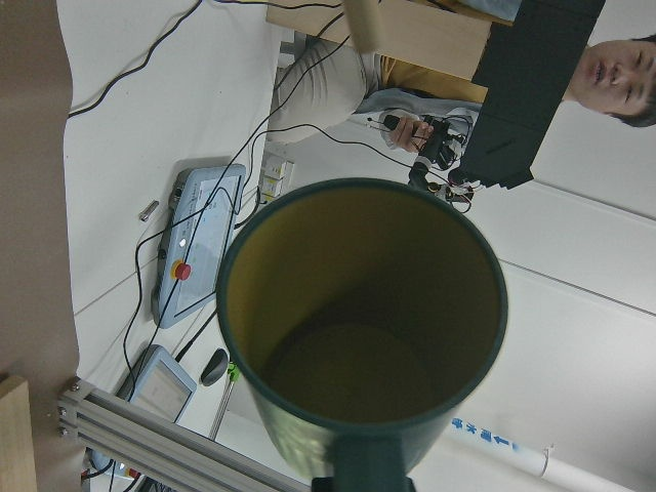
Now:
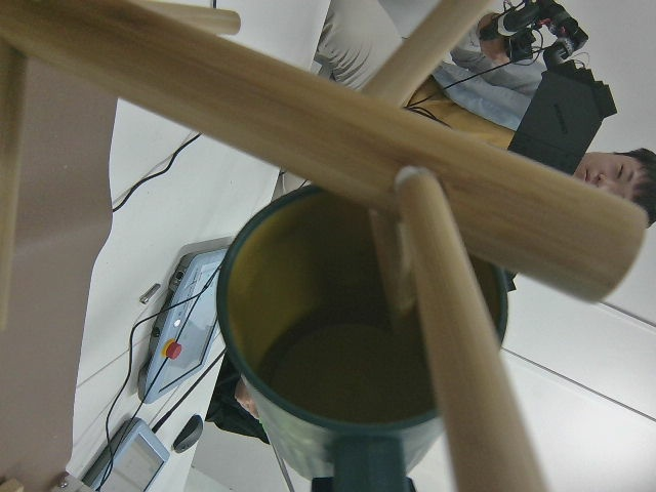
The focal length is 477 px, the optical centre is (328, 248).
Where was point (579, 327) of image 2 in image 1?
[603, 238]
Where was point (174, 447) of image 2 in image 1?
[201, 380]
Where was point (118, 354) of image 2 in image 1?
[125, 275]
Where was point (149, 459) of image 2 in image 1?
[175, 388]
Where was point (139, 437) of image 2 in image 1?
[161, 363]
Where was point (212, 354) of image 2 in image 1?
hidden
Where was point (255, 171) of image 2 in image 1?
[246, 82]
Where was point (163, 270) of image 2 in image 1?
[159, 186]
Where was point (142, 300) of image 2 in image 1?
[142, 218]
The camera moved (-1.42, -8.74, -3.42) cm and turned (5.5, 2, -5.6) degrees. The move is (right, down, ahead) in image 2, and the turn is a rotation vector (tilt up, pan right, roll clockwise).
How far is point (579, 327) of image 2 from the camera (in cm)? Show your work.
Same point in image 1: (603, 238)
Lens distortion: small
With the camera's turn undone = (603, 238) rotated by (-5.5, -2, 5.6) degrees = (580, 309)
Disparity in y = 309 − 327 = -18 px
Pixels from centre = 309 − 248 = 61 px
Depth = (focal length × move down − pixels from centre × move ahead) ÷ disparity = (477 × (-8.74) − 61 × (-3.42)) ÷ (-18) = (-4168.98 − (-208.62)) ÷ (-18) = -3960.36 ÷ (-18) = 220.0 cm
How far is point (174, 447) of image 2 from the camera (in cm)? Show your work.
Same point in image 1: (201, 380)
Lens distortion: small
With the camera's turn undone = (201, 380) rotated by (-5.5, -2, 5.6) degrees = (164, 418)
Disparity in y = 418 − 447 = -29 px
Pixels from centre = 418 − 248 = 170 px
Depth = (focal length × move down − pixels from centre × move ahead) ÷ disparity = (477 × (-8.74) − 170 × (-3.42)) ÷ (-29) = (-4168.98 − (-581.4)) ÷ (-29) = -3587.58 ÷ (-29) = 123.7 cm
